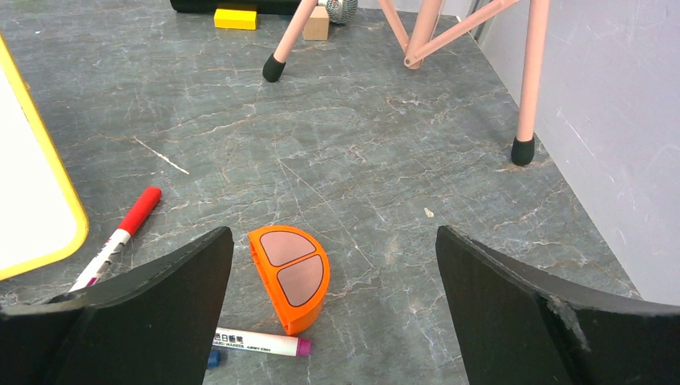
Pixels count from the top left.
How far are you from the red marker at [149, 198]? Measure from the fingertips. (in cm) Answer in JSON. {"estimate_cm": 17.1}
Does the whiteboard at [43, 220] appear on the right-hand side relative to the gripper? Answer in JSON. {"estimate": false}
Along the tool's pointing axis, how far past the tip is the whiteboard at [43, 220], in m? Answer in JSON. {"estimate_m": 0.032}
